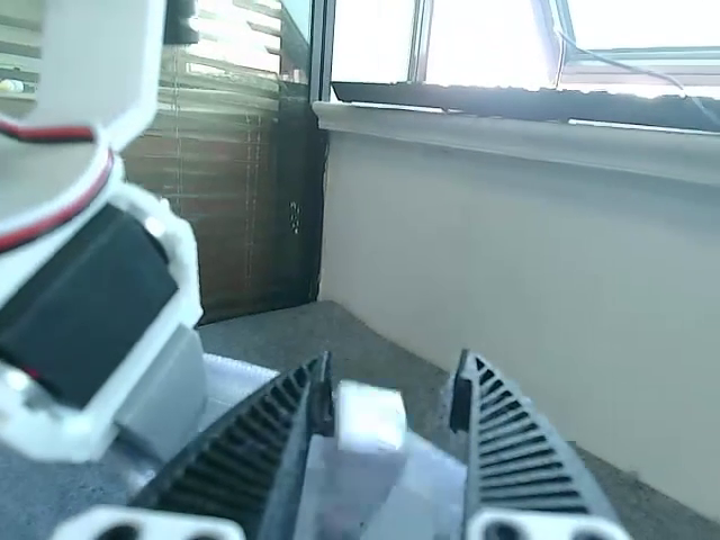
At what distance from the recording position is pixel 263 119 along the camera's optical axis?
0.68m

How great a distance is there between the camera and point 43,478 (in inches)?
14.48

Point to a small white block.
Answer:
[372, 417]

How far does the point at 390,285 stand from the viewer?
0.65 m

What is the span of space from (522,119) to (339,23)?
12.28 inches

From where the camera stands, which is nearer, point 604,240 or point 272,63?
point 604,240

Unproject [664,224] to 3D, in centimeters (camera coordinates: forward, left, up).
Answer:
(39.9, -22.7, 3.6)

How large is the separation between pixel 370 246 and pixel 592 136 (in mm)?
319

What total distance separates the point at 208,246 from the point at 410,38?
0.40m

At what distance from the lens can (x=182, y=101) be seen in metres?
0.61

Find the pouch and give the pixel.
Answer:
(372, 502)

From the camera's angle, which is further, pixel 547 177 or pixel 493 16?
pixel 493 16

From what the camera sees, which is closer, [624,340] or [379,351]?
[624,340]

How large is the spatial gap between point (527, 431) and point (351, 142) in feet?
2.05

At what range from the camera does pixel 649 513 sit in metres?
0.39

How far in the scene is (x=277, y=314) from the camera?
0.71 meters

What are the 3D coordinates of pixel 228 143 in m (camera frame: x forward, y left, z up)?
(0.663, 0.190, 0.166)

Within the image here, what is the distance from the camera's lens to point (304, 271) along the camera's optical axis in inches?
30.81

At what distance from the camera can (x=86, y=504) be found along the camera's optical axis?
0.35m
